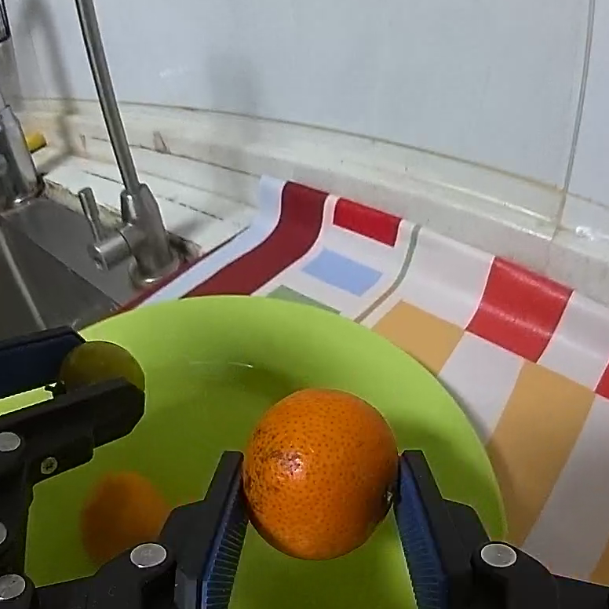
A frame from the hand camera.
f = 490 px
estimated width of the small orange fruit at (x=321, y=454)	3.3 centimetres
viewer distance to the small orange fruit at (x=321, y=454)	9.9 centimetres
